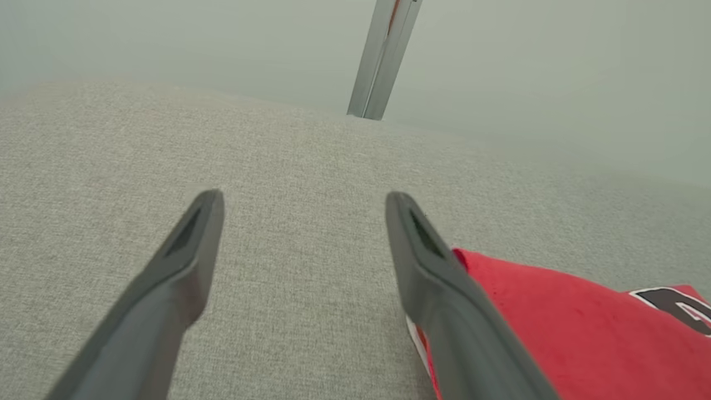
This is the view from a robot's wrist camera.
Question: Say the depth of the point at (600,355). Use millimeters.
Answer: 218 mm

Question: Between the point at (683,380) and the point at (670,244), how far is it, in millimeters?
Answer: 226 mm

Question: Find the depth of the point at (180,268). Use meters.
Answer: 0.074 m

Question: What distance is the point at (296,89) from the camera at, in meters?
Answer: 0.764 m

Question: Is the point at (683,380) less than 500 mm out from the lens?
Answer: Yes

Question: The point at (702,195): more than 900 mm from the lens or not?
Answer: No

